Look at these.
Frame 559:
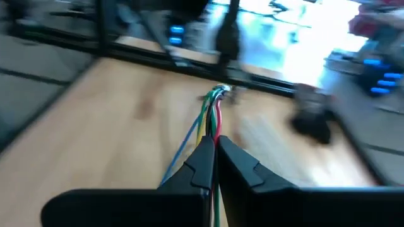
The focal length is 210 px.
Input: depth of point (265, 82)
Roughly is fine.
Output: 641 mm
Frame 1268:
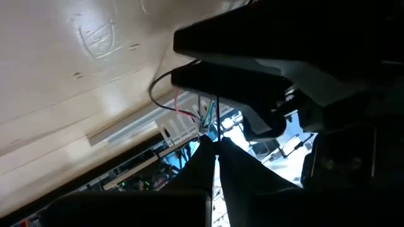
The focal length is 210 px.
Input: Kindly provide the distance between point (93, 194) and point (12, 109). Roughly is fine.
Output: 113 mm
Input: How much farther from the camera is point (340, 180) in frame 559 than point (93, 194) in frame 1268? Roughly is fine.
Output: 397 mm
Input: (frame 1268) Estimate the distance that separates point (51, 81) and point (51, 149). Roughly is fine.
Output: 125 mm
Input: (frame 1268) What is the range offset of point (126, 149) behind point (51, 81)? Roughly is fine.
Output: 308 mm
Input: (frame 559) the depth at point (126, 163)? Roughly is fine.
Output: 364 mm
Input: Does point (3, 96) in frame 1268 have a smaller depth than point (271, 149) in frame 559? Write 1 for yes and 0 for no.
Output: 1
